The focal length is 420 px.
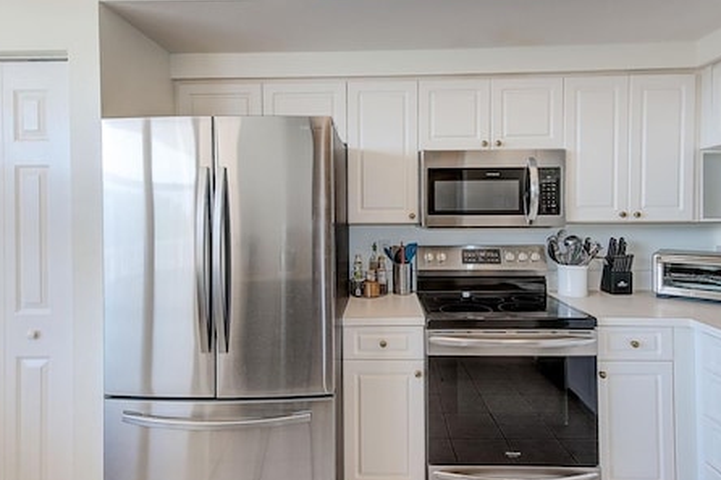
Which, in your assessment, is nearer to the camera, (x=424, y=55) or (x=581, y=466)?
(x=581, y=466)

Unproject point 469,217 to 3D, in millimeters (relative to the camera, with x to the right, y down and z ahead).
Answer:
(620, -131, 2289)

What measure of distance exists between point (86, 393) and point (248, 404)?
2.34 ft

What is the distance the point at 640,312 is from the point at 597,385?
0.41 meters

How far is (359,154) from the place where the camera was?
2.36m

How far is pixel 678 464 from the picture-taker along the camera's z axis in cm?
185

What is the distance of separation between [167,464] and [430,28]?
2.24 meters

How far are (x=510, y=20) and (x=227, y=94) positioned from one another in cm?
156

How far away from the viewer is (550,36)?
2.06 m

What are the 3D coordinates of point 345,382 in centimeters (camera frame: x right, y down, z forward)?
(-6, 68, 203)

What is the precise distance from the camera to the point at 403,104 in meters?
2.32

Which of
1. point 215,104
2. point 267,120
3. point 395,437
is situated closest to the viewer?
point 267,120

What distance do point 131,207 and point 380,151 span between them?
1.26m

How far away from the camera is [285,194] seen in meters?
1.68

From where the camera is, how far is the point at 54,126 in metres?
1.88

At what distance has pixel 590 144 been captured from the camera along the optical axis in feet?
7.34

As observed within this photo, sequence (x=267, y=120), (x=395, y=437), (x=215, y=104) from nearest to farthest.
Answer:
1. (x=267, y=120)
2. (x=395, y=437)
3. (x=215, y=104)

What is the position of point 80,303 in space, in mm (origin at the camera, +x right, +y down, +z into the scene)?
(-1164, 259, 1847)

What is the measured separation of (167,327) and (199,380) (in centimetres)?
25

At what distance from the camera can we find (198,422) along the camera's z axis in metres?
1.72

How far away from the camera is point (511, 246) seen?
249 cm

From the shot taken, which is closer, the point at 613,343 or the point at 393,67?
the point at 613,343

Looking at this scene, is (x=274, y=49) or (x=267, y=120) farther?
(x=274, y=49)
